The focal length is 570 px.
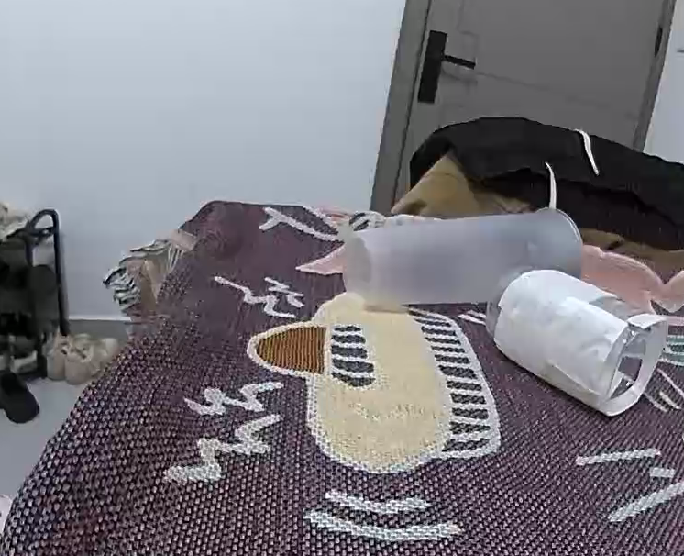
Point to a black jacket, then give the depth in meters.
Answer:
(580, 179), 0.764 meters

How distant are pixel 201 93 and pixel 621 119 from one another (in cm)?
135.6

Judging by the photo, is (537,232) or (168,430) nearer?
(168,430)

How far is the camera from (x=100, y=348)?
1.69m

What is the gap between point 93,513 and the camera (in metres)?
0.17

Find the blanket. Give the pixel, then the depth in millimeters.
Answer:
(407, 503), 213 millimeters

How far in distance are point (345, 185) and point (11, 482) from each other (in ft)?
4.20

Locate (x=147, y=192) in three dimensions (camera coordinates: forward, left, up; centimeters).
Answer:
(172.3, 61.6, 29.6)

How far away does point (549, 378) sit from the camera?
0.32 m

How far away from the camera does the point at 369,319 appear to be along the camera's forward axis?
393mm

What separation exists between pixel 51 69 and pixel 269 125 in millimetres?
744

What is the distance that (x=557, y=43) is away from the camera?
1644 mm

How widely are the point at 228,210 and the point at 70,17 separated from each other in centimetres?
148.7

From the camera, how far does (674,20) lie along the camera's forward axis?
159.0 cm

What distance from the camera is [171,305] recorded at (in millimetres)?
298

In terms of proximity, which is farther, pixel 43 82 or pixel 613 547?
pixel 43 82

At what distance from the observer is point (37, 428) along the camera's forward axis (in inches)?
55.39

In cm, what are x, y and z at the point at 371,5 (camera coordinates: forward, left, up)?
(158.9, -6.4, 84.3)

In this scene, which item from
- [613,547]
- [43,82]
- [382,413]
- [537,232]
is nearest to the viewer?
[613,547]
